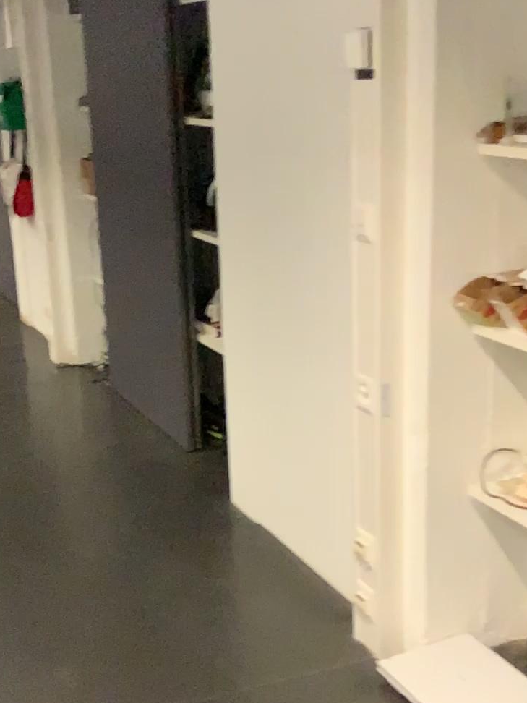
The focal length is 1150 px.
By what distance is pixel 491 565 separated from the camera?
2877 mm

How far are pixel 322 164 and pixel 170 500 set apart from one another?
55.2 inches

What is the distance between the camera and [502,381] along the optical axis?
2.80 m

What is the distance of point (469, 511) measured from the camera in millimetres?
2816

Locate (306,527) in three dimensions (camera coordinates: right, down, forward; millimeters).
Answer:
(129, 529, 3445)

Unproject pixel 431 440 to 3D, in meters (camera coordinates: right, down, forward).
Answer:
(0.40, 0.21, 2.75)

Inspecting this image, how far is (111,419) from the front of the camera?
15.8ft

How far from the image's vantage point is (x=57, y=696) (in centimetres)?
277

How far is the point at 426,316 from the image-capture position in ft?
8.82

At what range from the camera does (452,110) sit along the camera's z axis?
2563mm

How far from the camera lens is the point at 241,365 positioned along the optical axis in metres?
3.59

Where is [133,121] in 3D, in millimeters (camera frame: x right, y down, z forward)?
(-510, -898, 4517)

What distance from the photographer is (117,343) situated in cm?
496
